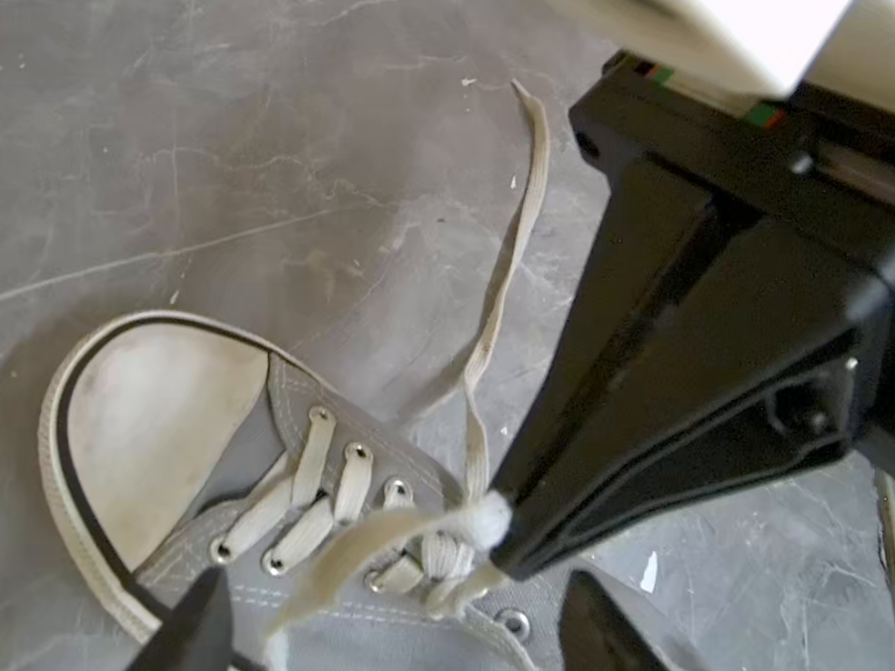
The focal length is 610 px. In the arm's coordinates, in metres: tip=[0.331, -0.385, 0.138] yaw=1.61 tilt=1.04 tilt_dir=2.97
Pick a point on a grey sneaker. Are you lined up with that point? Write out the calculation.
Grey sneaker: at (209, 458)
Going straight down, the gripper lands at: (278, 622)
Error right in the image ≈ -0.024 m
Error up in the image ≈ 0.039 m
Image right, in the arm's axes = (cos(yaw), sin(yaw)) = (cos(1.61), sin(1.61)) = (-0.039, 0.999)
Image up, in the arm's axes = (-sin(yaw), cos(yaw)) = (-0.999, -0.039)
Move = error right × image right + error up × image up = -0.024 × (-0.039, 0.999) + 0.039 × (-0.999, -0.039) = (-0.038, -0.025) m
Goal = tip + move = (0.331, -0.385) + (-0.038, -0.025) = (0.293, -0.410) m
Distance to move = √((-0.038)² + (-0.025)²) = 0.045 m
Lined up (within 0.02 m)? 0.045 ≥ 0.02, so no
